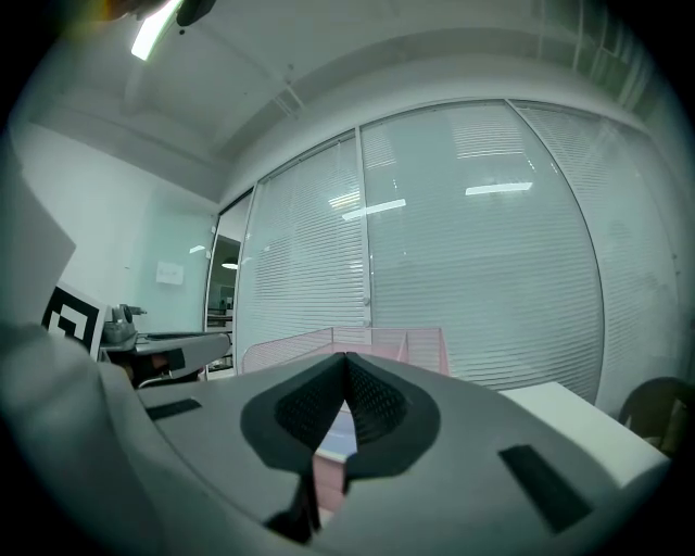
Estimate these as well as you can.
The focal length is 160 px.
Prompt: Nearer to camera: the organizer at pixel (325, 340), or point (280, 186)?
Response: The organizer at pixel (325, 340).

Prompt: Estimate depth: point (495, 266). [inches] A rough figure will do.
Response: 19 inches.

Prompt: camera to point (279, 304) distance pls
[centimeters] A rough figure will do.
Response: 92 centimeters.

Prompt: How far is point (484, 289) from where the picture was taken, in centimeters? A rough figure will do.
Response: 49 centimeters.

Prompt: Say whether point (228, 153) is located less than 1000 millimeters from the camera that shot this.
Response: No.

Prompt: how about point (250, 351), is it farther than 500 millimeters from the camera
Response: No.

